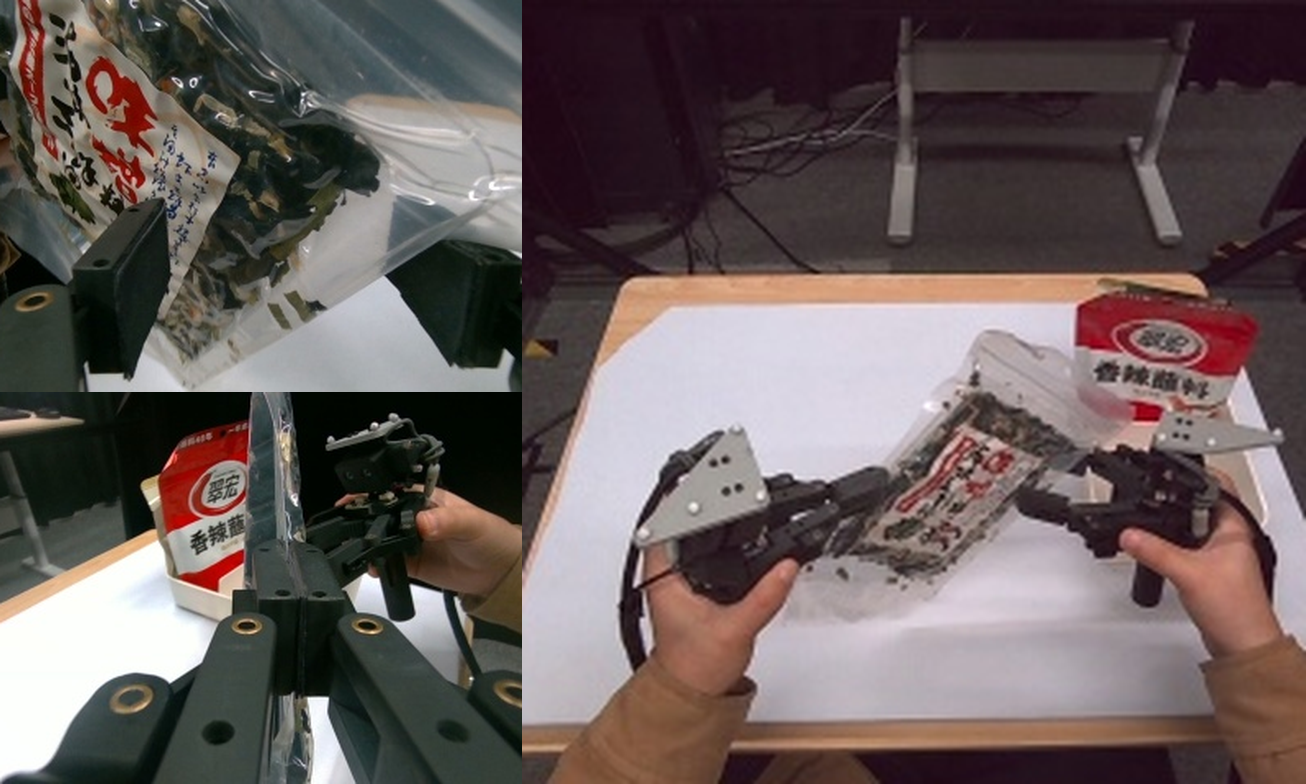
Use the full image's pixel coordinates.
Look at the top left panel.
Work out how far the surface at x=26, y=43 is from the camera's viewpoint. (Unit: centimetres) approximately 14.1 cm
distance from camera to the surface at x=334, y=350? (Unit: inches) approximately 9.5 in
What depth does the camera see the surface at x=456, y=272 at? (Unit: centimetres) approximately 7.3 cm
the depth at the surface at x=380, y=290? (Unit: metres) approximately 0.265 m
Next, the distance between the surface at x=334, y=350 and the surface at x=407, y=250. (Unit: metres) approximately 0.184 m
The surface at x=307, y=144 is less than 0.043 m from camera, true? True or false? false
